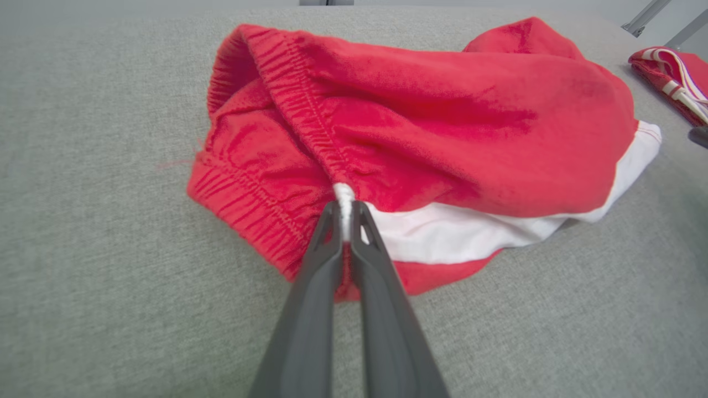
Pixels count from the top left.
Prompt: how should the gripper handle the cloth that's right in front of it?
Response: pinch it gently by an edge and lift slowly so it doesn't bunch up more.

Prompt: Estimate the true distance between the spot at 287,110 and the point at 58,218. In cm, please. A rough figure will do.
Response: 12

Prompt: Measure the straight-line distance from the point at 343,69 to the point at 71,246. In cm, please. A rough figure will do.
Response: 14

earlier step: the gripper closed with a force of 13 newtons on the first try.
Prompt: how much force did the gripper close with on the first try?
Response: it closed with 13 newtons.

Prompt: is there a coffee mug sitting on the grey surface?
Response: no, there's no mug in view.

Prompt: Quick one: the spot at 287,110 or the point at 130,39, which is farther out from the camera?
Response: point at 130,39

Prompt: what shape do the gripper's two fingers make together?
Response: a narrow upside-down v

